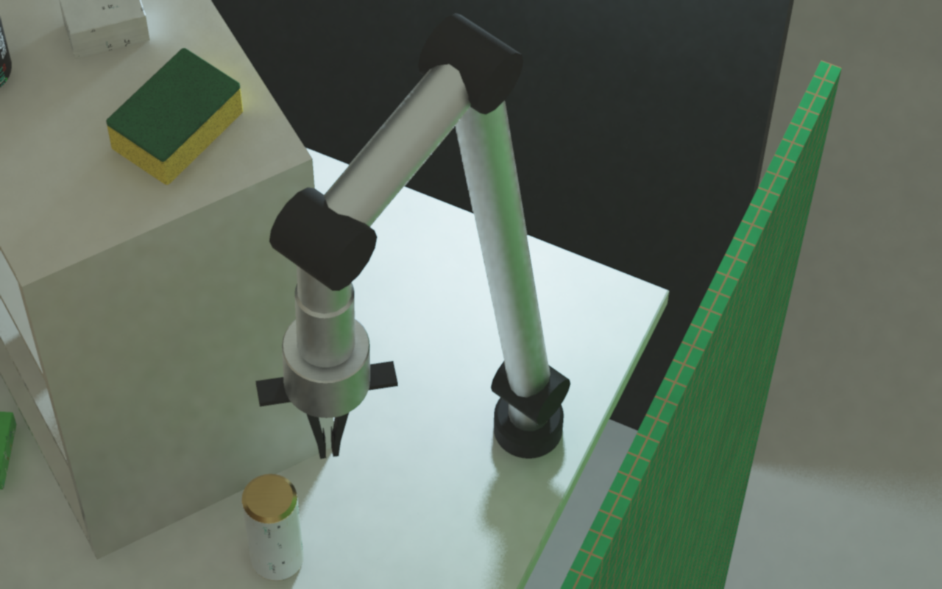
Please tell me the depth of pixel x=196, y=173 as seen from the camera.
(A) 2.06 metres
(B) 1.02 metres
A
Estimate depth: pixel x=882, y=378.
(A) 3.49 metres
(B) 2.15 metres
A
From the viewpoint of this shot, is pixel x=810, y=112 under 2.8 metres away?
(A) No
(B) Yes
B
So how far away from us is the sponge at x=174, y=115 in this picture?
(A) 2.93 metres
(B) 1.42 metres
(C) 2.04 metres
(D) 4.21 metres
C
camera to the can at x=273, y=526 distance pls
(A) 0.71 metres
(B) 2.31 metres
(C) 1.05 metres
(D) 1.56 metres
B
